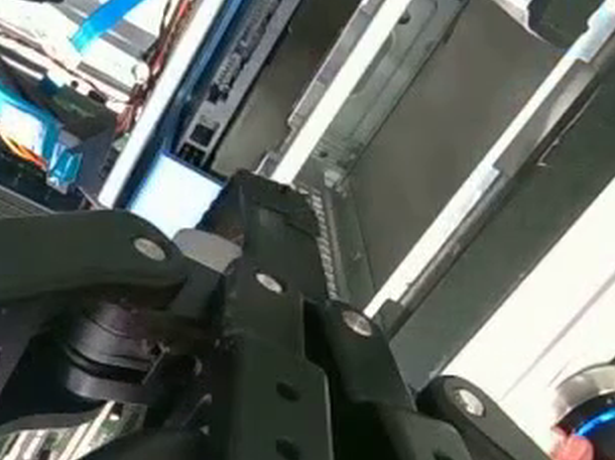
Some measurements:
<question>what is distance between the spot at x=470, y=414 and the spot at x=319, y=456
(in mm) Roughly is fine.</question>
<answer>42</answer>
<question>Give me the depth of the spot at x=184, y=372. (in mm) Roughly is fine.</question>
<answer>108</answer>
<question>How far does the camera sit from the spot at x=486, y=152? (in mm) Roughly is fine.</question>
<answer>207</answer>
